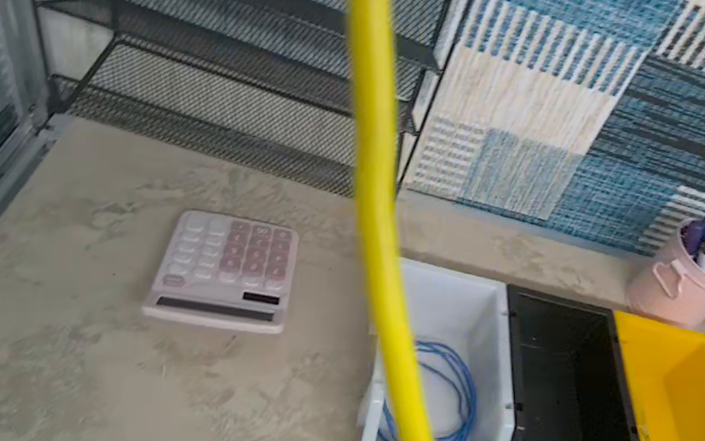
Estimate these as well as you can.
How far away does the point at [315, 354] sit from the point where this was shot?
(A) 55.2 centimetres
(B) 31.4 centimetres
A
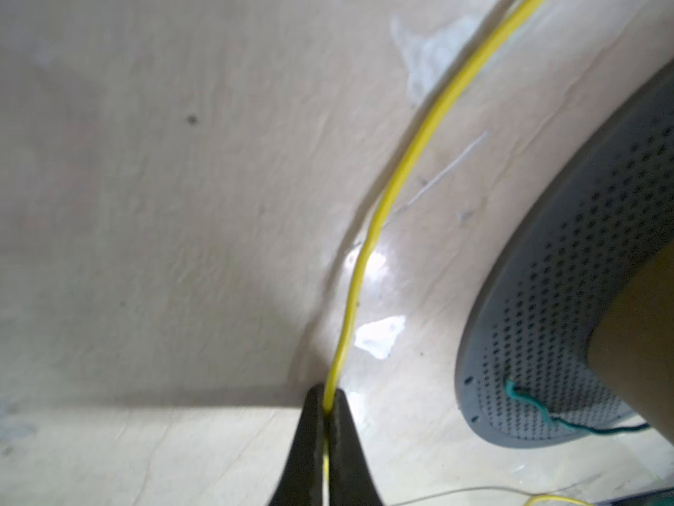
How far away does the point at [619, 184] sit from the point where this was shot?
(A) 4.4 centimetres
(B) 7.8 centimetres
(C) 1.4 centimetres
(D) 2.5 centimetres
B
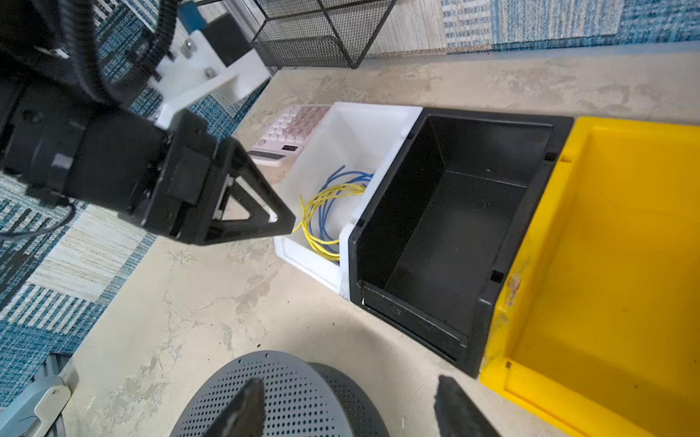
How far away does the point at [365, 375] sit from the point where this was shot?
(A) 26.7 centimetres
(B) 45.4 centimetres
A
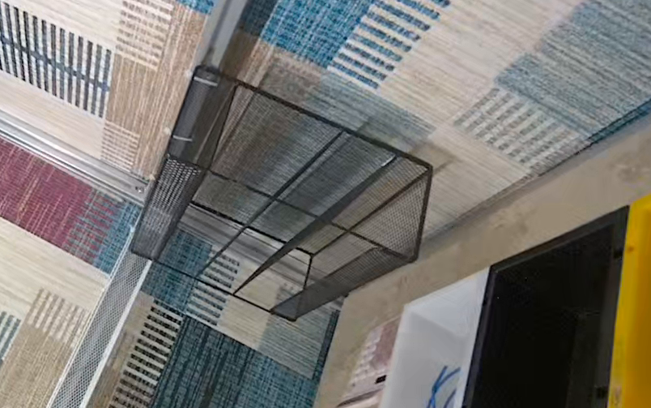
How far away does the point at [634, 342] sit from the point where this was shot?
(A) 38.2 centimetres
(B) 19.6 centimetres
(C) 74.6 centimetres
A
